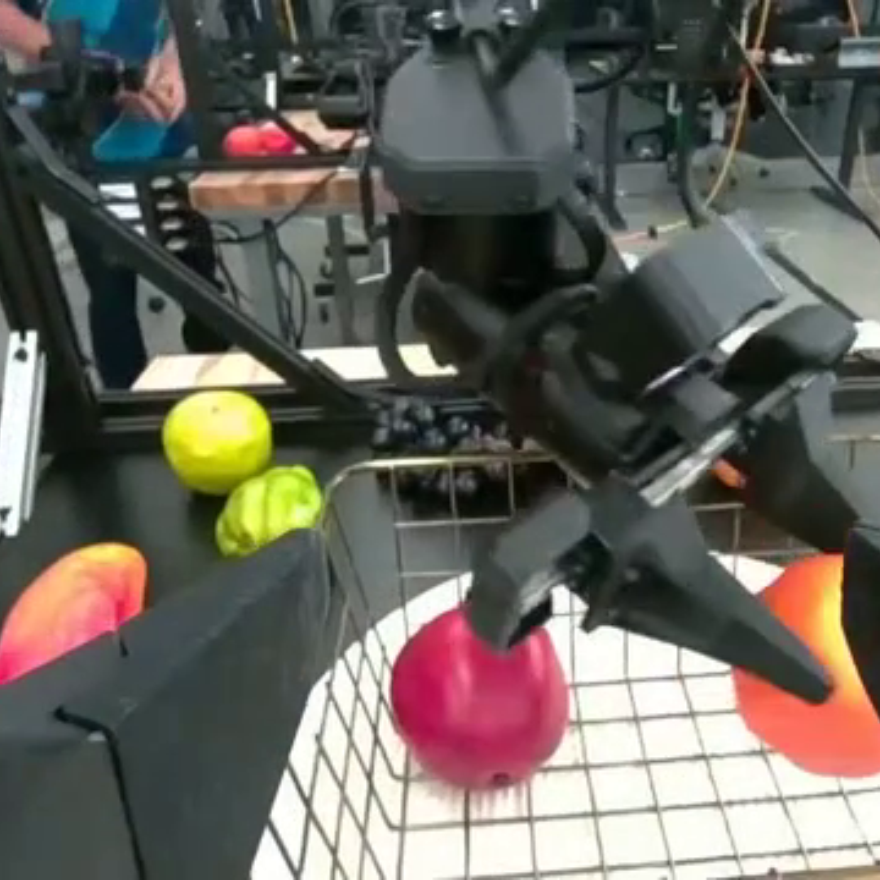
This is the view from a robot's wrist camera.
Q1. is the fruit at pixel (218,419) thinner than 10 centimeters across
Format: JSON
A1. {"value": true}

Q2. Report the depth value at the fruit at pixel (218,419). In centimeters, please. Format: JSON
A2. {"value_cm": 55.5}

